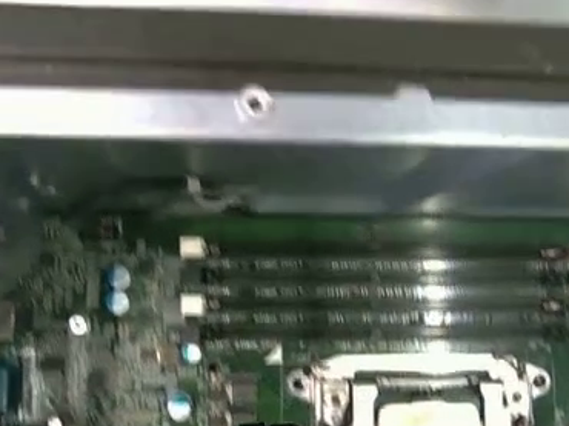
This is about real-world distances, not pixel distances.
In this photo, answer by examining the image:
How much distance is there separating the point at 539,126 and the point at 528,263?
6.61 inches

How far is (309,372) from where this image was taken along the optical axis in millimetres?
229

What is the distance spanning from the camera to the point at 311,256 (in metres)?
0.235

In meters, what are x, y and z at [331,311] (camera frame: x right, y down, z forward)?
(0.017, 0.037, 0.234)

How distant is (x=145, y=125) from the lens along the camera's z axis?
8.4cm

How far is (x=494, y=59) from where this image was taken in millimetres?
91

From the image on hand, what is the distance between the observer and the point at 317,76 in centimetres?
8.8

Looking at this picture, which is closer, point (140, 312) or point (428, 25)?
point (428, 25)

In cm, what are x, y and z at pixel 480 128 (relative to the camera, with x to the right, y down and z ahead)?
(2.8, -1.2, 9.1)

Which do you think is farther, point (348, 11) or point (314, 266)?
point (348, 11)

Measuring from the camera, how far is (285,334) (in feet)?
0.756

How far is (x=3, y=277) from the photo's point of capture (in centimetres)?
15.9

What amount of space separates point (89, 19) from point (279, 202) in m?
0.151

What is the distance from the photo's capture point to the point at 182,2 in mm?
269

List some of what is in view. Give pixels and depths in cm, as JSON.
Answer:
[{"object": "cpu cover", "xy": [434, 379], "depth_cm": 23.3}]

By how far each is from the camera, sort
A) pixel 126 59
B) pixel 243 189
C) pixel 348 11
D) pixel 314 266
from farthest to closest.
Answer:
pixel 348 11
pixel 314 266
pixel 243 189
pixel 126 59

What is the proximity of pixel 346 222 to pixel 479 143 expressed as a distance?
0.490ft

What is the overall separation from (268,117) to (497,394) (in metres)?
0.187
